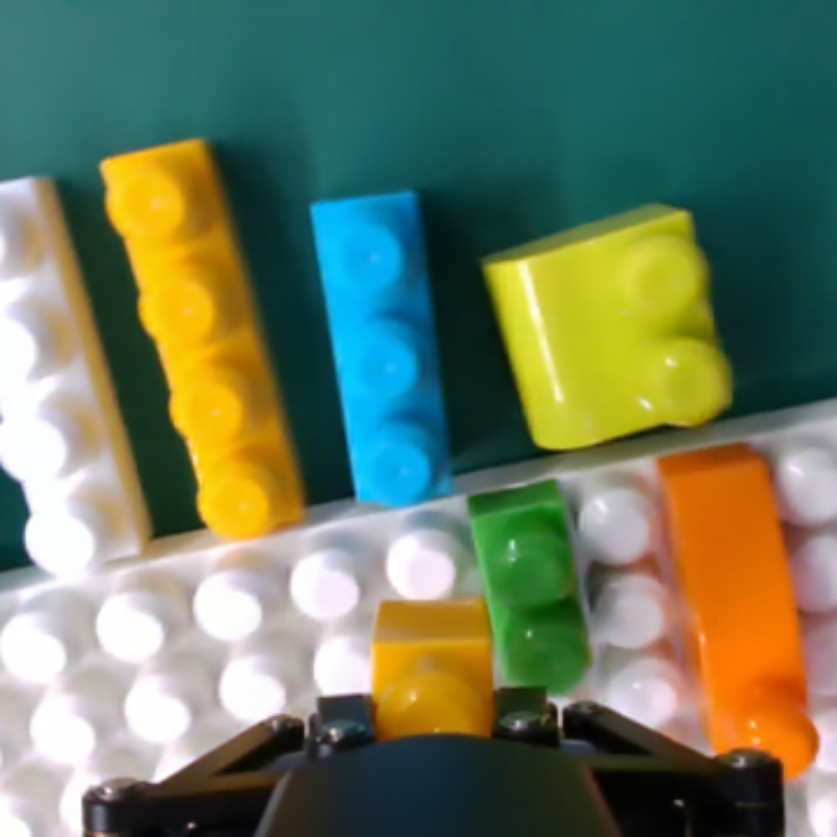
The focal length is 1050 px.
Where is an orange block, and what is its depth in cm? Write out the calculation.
Pixel: (717, 480)
Opposite edges: (695, 622), (793, 605)
Apparent size = √((793 - 695)² + (622 - 605)²) = 99 px
Real size ≈ 3.1 cm
Distance from the camera = focal length · real size / apparent size = 1050 · 3.1 / 99 = 32.9 cm
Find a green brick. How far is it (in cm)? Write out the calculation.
Pixel: (519, 514)
Opposite edges: (514, 489), (548, 686)
Apparent size = √((548 - 514)² + (686 - 489)²) = 200 px
Real size ≈ 6.4 cm
Distance from the camera = focal length · real size / apparent size = 1050 · 6.4 / 200 = 33.6 cm
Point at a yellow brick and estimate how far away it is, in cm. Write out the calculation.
Pixel: (163, 194)
Opposite edges: (150, 149), (266, 532)
Apparent size = √((266 - 150)² + (532 - 149)²) = 400 px
Real size ≈ 12.4 cm
Distance from the camera = focal length · real size / apparent size = 1050 · 12.4 / 400 = 32.5 cm
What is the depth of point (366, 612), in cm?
35.9
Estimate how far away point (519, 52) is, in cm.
34.3
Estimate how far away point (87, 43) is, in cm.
33.8
